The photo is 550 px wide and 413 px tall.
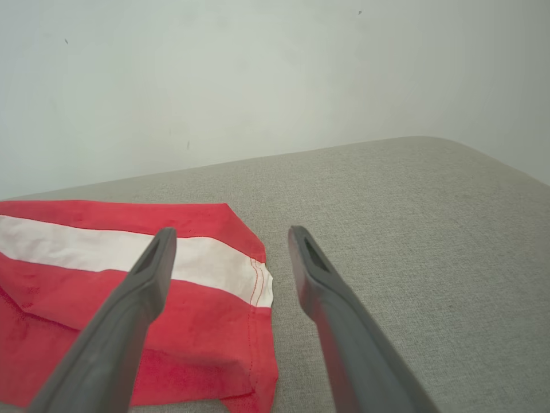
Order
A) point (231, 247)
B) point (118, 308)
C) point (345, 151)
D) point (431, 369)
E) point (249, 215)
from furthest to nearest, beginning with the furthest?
point (345, 151) > point (249, 215) > point (231, 247) > point (431, 369) > point (118, 308)

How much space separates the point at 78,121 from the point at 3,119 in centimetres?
17.6

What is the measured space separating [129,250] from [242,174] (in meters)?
0.220

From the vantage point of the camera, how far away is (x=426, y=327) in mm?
196

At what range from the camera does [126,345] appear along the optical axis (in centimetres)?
6.1

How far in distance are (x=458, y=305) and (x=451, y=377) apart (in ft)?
0.178

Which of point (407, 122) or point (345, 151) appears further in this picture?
point (407, 122)

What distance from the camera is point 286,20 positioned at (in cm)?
54.8

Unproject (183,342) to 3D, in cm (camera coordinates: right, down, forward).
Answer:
(-6.0, 8.9, 17.3)

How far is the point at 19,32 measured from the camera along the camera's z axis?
498mm

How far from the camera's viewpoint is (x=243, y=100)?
0.602 meters

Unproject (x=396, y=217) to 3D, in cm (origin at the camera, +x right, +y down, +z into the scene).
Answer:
(12.0, 1.2, 29.2)

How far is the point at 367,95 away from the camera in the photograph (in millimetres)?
624

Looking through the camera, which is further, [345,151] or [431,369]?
[345,151]

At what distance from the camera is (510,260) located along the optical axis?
23.9 centimetres

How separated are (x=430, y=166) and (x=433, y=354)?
10.85 inches

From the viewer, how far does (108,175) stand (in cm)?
64.1

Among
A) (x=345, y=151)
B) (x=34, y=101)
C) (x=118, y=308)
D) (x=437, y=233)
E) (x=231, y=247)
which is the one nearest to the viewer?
(x=118, y=308)

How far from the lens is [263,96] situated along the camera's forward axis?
23.71 inches

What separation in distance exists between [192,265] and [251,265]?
4.8cm

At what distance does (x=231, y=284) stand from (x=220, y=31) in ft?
1.700

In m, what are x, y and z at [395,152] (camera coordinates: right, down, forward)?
(0.177, -0.080, 0.445)

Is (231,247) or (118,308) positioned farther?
(231,247)
